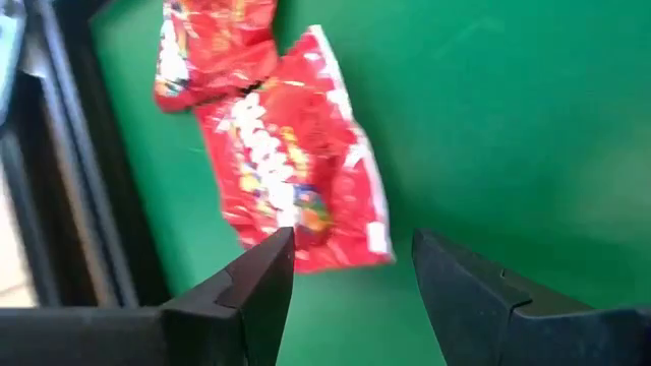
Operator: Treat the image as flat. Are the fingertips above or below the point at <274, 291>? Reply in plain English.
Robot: The fingertips appear above the point at <274, 291> in the image.
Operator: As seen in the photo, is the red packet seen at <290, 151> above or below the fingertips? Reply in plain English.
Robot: In the photo, the red packet seen at <290, 151> is above the fingertips.
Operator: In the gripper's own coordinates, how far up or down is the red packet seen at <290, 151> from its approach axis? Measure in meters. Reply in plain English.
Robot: The TCP, moving up or down in the tool frame to center on the red packet seen at <290, 151>, needs to go 0.026 m up.
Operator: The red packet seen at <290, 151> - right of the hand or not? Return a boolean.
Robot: False
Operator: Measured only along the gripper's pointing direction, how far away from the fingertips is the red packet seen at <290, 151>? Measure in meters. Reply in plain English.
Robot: The fingertips would come level with the red packet seen at <290, 151> after a forward move of 0.019 m.
